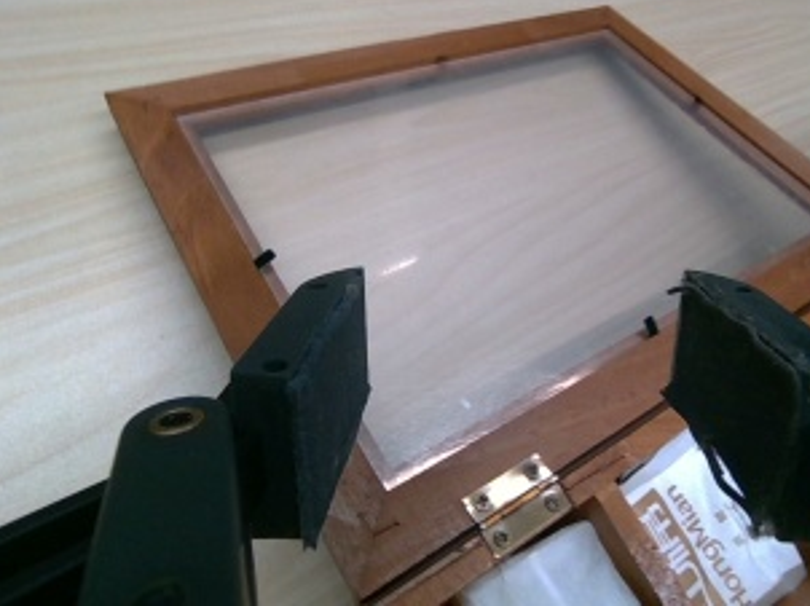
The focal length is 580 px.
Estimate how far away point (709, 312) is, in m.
0.079
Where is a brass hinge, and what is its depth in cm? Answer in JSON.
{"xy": [516, 505], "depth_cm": 14.1}
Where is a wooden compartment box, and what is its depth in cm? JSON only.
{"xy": [510, 162], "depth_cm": 26.7}
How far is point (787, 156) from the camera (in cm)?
26.3
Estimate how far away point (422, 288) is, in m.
0.221
